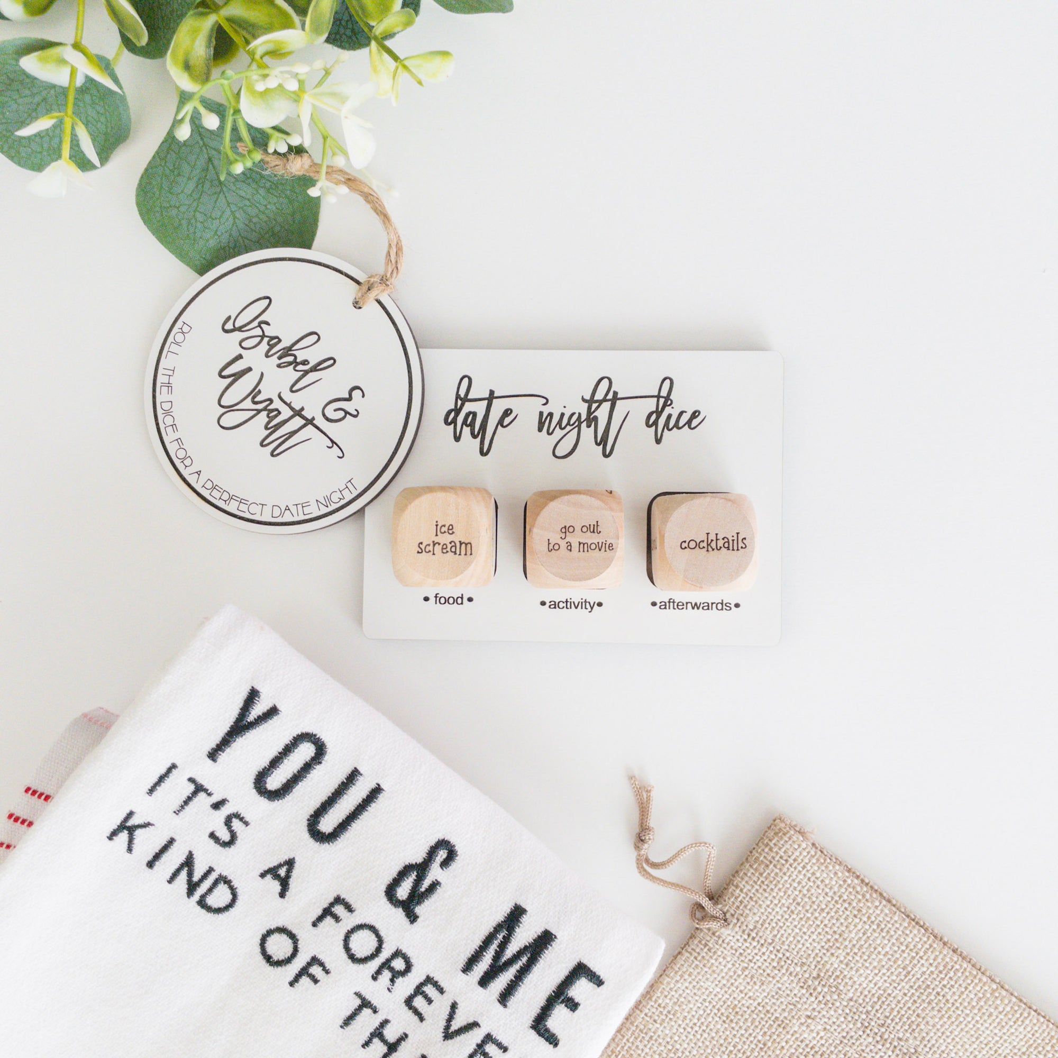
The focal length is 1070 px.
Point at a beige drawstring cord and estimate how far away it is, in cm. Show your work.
Position in the image: (648, 865)
Opposite edges: (628, 776), (717, 924)
Apparent size = √((717 - 628)² + (924 - 776)²) = 173 px
Physical size ≈ 4.6 cm
Distance = focal length × physical size / apparent size = 1070 × 4.6 / 173 = 28.5 cm
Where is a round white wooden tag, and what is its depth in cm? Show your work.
Position in the image: (283, 391)
Opposite edges: (275, 249), (292, 531)
Apparent size = √((292 - 275)² + (531 - 249)²) = 283 px
Physical size ≈ 7.6 cm
Distance = focal length × physical size / apparent size = 1070 × 7.6 / 283 = 28.7 cm
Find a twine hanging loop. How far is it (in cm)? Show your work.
Position in the image: (375, 206)
Opposite edges: (297, 151), (394, 284)
Apparent size = √((394 - 297)² + (284 - 151)²) = 165 px
Physical size ≈ 4.4 cm
Distance = focal length × physical size / apparent size = 1070 × 4.4 / 165 = 28.5 cm
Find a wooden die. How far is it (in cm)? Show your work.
Position in the image: (701, 541)
Opposite edges: (647, 535), (755, 548)
Apparent size = √((755 - 647)² + (548 - 535)²) = 109 px
Physical size ≈ 2.7 cm
Distance = focal length × physical size / apparent size = 1070 × 2.7 / 109 = 26.5 cm
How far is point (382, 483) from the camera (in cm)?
29.0
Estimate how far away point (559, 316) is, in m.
0.295
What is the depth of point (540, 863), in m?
0.261
